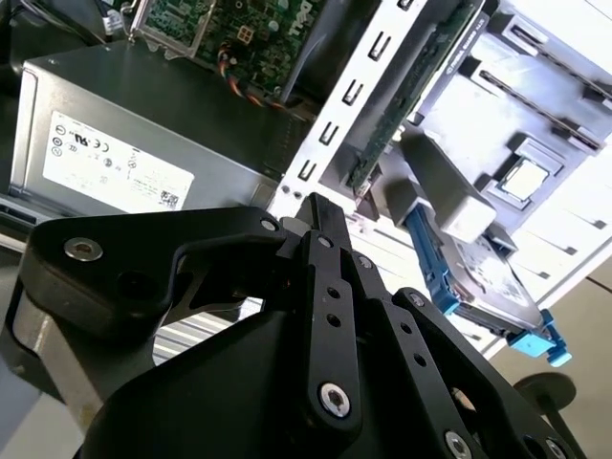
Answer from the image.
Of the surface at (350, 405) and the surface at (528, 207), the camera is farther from the surface at (528, 207).
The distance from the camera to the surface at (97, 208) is 225 mm.
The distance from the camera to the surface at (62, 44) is 314 mm.
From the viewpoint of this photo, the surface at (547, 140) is 349 mm away.
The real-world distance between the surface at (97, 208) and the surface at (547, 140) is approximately 378 mm.
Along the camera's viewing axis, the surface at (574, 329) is 1617 mm out.
